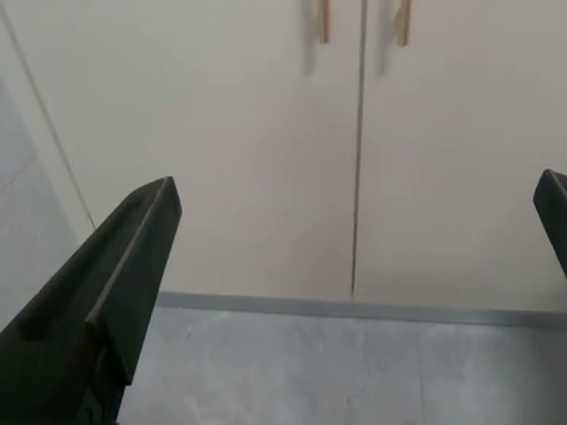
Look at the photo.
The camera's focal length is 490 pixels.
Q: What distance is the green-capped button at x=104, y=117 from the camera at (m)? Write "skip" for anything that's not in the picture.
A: skip
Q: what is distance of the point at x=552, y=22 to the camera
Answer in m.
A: approx. 0.465m
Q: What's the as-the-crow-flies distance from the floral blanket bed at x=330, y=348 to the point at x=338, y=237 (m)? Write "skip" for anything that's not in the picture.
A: skip
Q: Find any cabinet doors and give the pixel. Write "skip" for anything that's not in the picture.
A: x=474, y=162
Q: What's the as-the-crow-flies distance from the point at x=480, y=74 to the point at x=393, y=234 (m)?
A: approx. 0.261m
